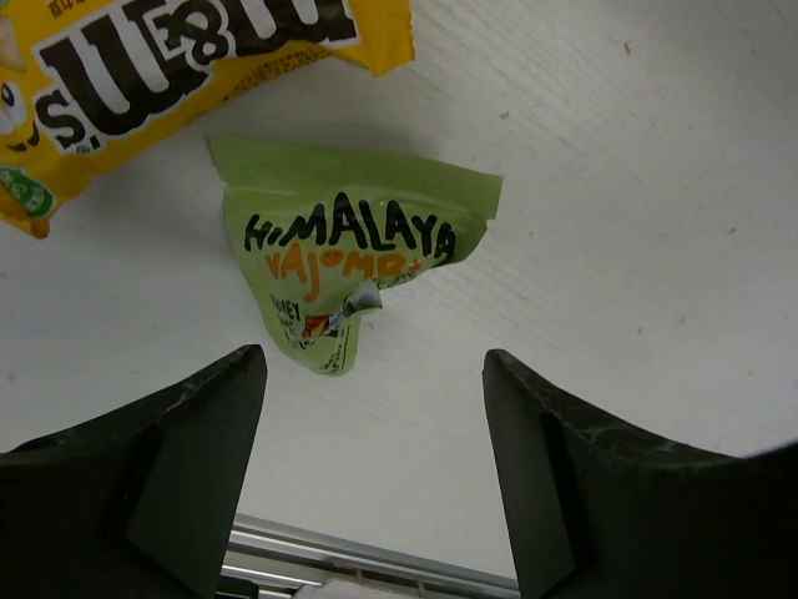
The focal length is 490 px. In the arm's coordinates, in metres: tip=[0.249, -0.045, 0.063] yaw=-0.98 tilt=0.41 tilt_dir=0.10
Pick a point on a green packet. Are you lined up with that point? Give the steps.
Green packet: pixel (343, 256)
Spot straight below the gripper: (360, 316)
Offset right in the picture ≈ -0.005 m
Offset up in the picture ≈ 0.027 m
Picture right, in the arm's axes = (cos(yaw), sin(yaw)) = (cos(-0.98), sin(-0.98)) = (0.557, -0.830)
Picture up, in the arm's axes = (-sin(yaw), cos(yaw)) = (0.830, 0.557)
Move = offset right × picture right + offset up × picture up = -0.005 × (0.557, -0.830) + 0.027 × (0.830, 0.557) = (0.020, 0.019) m
Goal = tip + move = (0.249, -0.045) + (0.020, 0.019) = (0.269, -0.026) m
Distance to move = √(0.020² + 0.019²) = 0.028 m
Lined up (within 0.02 m)? 0.028 ≥ 0.02, so no
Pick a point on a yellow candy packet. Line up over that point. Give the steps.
Yellow candy packet: pixel (162, 63)
Spot straight below the gripper: (360, 316)
Offset right in the picture ≈ -0.045 m
Offset up in the picture ≈ 0.082 m
Picture right, in the arm's axes = (cos(yaw), sin(yaw)) = (cos(-0.98), sin(-0.98)) = (0.557, -0.830)
Picture up, in the arm's axes = (-sin(yaw), cos(yaw)) = (0.830, 0.557)
Move = offset right × picture right + offset up × picture up = -0.045 × (0.557, -0.830) + 0.082 × (0.830, 0.557) = (0.043, 0.083) m
Goal = tip + move = (0.249, -0.045) + (0.043, 0.083) = (0.292, 0.038) m
Distance to move = √(0.043² + 0.083²) = 0.093 m
Lined up already (within 0.02 m)? 0.093 ≥ 0.02, so no
